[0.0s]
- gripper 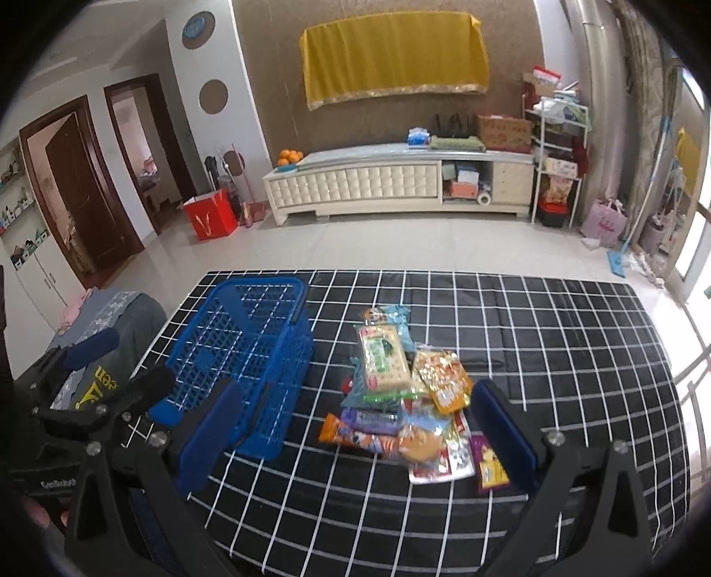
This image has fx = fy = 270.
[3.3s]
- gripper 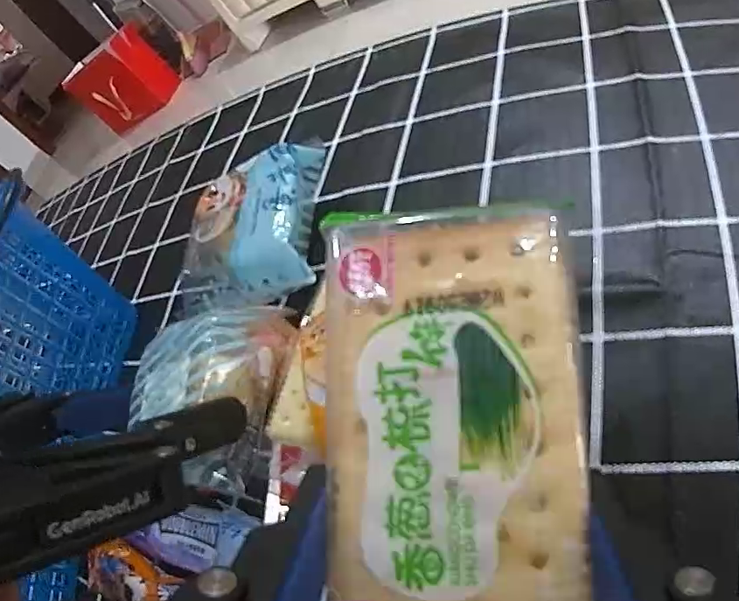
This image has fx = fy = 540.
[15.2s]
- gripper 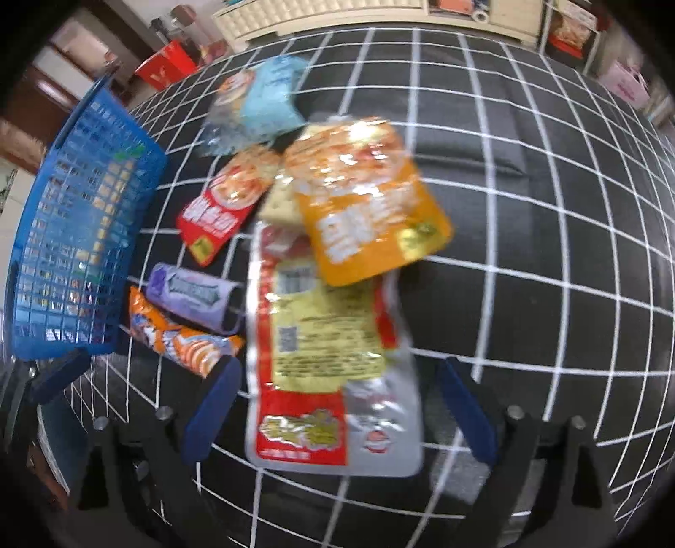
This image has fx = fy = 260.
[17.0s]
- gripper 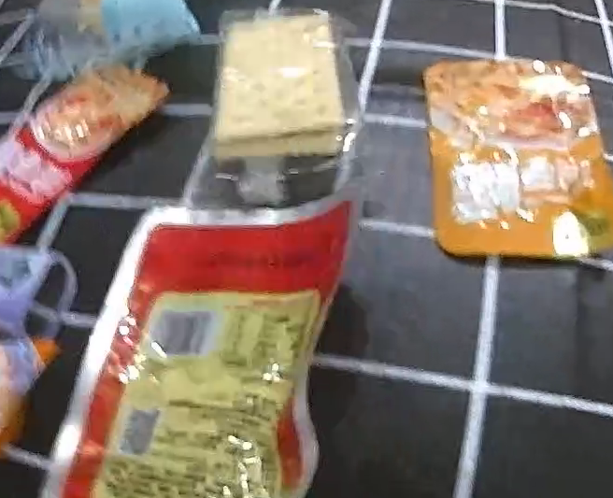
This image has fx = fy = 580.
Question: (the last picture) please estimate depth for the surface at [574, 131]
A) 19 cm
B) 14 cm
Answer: A

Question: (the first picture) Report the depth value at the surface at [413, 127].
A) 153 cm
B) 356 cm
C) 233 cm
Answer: A

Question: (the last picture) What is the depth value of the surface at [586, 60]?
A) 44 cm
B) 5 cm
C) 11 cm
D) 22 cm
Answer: D

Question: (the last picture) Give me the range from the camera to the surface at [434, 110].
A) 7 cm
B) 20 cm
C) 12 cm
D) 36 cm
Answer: B

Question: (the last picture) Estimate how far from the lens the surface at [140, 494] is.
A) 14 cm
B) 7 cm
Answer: A

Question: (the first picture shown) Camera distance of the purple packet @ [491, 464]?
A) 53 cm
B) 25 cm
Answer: B

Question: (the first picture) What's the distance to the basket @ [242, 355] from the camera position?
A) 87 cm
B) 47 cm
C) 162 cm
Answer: B

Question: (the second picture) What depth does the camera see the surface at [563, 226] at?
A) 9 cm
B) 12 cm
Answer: B

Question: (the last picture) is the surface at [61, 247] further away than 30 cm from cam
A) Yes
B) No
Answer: B

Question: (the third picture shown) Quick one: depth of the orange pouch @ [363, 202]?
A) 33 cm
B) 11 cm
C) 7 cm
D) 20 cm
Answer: B

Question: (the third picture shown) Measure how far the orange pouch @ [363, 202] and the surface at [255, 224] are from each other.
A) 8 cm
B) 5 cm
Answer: A

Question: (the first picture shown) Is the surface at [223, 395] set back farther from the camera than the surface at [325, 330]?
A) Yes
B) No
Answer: B

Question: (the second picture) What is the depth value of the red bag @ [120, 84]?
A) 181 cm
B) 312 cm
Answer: A

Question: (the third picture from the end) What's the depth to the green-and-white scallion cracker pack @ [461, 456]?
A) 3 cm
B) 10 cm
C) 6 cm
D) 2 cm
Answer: B

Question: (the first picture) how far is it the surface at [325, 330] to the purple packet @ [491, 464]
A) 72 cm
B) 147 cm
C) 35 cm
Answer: C

